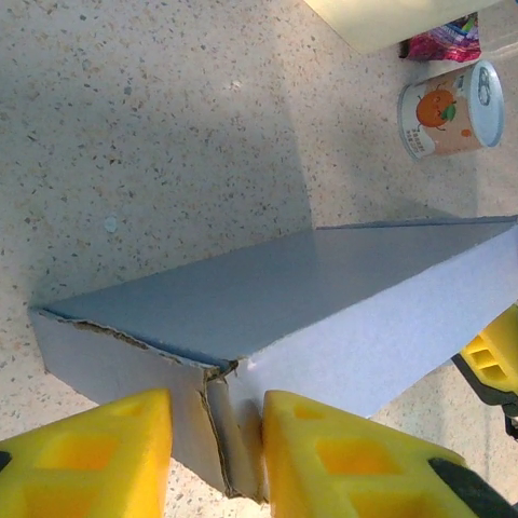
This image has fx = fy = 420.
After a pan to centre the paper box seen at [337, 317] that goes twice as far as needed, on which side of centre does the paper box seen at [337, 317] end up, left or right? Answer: left
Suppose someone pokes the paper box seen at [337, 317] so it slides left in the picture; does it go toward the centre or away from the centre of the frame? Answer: toward the centre
